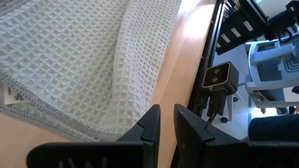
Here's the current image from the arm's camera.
Q: In the wrist camera image, what side-to-side and up-down translation aligns the tool tip with the small white tag at [13, 95]?
A: Left 124 millimeters, then up 5 millimeters.
Q: How far is the small white tag at [13, 95] in front of your fingers, counting only the gripper's forward direction?
A: Around 17 millimeters.
